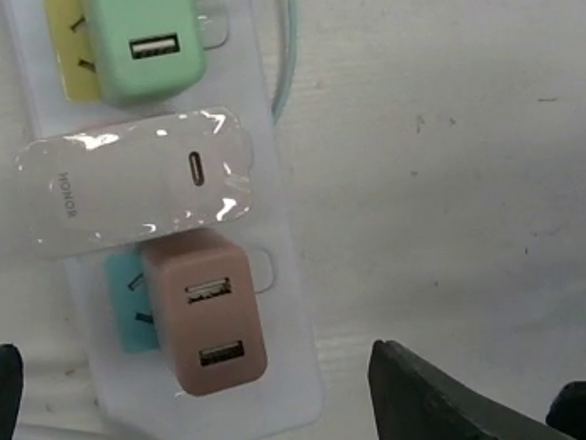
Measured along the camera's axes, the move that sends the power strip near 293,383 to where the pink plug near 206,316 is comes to 30 millimetres left, 32 millimetres up and 64 millimetres back.
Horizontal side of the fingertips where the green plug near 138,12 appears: left
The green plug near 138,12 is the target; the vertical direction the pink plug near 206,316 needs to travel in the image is up.
